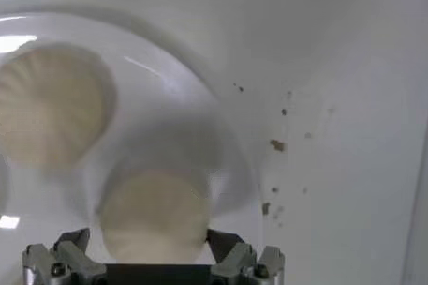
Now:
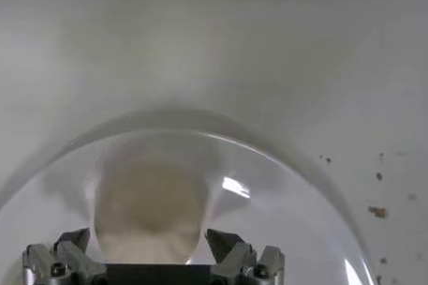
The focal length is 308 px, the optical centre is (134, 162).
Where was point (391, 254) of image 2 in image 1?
[284, 184]
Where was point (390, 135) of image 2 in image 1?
[300, 74]
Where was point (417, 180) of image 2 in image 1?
[316, 120]
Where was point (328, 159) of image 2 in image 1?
[240, 88]
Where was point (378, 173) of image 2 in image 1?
[283, 109]
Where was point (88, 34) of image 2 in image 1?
out of view
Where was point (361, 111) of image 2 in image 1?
[278, 46]
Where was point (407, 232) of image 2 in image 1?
[299, 167]
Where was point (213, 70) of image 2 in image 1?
out of view
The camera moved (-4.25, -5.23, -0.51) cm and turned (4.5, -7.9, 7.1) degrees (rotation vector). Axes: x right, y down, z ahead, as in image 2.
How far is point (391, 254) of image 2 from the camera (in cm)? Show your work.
In image 1: (284, 184)
Lens distortion: small
Without the rotation = (284, 184) rotated by (-4.5, 7.9, -7.1) degrees = (345, 188)
Disparity in y = 188 - 254 = -66 px
Pixels from centre = 188 - 162 = 26 px
Depth = (focal length * move down - pixels from centre * move ahead) / disparity = (308 * (-5.23) - 26 * (-0.51)) / (-66) = (-1610.84 - (-13.26)) / (-66) = -1597.58 / (-66) = 24.2 cm
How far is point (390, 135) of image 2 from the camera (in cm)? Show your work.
In image 1: (300, 74)
Lens distortion: small
Without the rotation = (300, 74) rotated by (-4.5, 7.9, -7.1) degrees = (343, 70)
Disparity in y = 70 - 135 = -65 px
Pixels from centre = 70 - 162 = -92 px
Depth = (focal length * move down - pixels from centre * move ahead) / disparity = (308 * (-5.23) - (-92) * (-0.51)) / (-65) = (-1610.84 - 46.92) / (-65) = -1657.76 / (-65) = 25.5 cm
